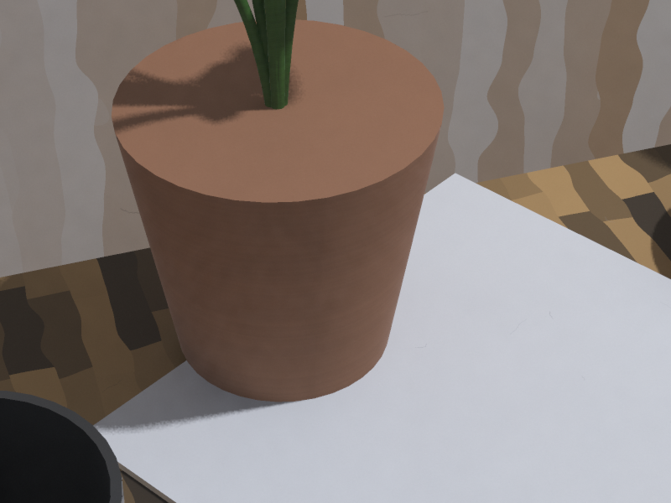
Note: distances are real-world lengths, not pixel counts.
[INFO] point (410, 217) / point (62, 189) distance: 30.8 cm
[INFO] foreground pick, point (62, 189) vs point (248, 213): point (248, 213)
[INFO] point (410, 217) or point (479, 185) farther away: point (479, 185)
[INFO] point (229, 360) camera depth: 59.9 cm
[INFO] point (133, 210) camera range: 86.0 cm
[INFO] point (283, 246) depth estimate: 54.9 cm
